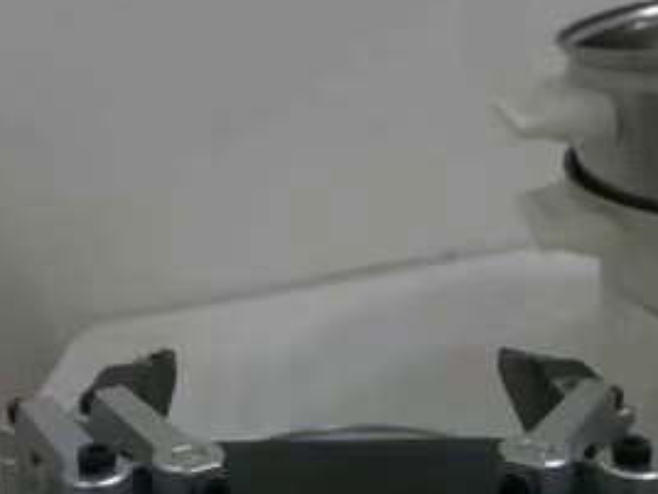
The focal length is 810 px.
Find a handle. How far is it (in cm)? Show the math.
Position in the image: (561, 111)
Endpoints: (497, 110), (615, 110)
Size in the image = 615 - 497 = 118 px
Actual size: about 5.9 cm
Depth = focal length * actual size / size in the image = 810 * 5.9 / 118 = 40.5 cm
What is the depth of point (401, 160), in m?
0.73
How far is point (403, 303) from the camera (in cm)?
67.9
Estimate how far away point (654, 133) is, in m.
0.35
